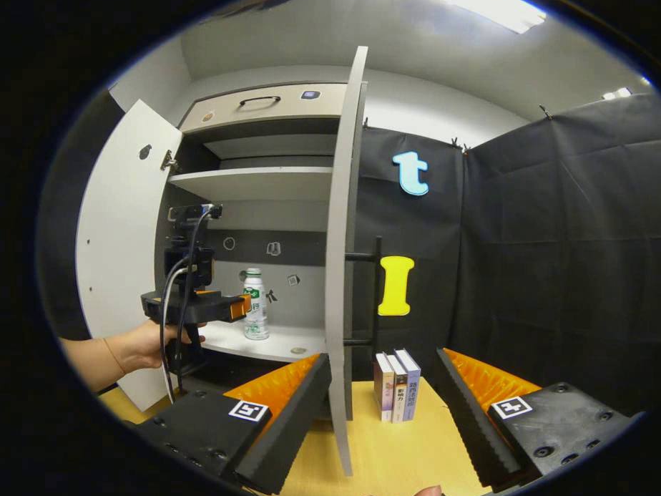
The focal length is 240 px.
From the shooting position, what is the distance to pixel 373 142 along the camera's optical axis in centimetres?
109.8

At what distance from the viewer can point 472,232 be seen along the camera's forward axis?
102.9 centimetres

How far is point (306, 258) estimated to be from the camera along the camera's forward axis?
2.544 feet

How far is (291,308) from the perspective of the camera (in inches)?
30.17

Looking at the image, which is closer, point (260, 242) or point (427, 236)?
point (260, 242)

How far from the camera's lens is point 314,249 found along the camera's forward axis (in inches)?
30.60

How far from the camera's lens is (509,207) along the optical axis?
79.3 cm

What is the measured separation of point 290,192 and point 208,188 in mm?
259

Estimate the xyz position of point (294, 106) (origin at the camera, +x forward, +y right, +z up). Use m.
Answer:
(0.478, -0.114, 0.402)

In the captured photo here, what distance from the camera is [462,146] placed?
117.6 cm

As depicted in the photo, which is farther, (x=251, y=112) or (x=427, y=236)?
(x=427, y=236)

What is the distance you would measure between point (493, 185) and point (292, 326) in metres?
1.15

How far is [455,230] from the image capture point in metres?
1.11

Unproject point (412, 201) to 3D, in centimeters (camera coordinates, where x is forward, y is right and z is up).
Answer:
(109.5, 41.0, 27.3)

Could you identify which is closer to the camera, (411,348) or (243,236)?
(243,236)

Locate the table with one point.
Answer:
[390, 454]

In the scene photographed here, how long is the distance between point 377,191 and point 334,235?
958 millimetres

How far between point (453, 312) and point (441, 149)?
3.591ft
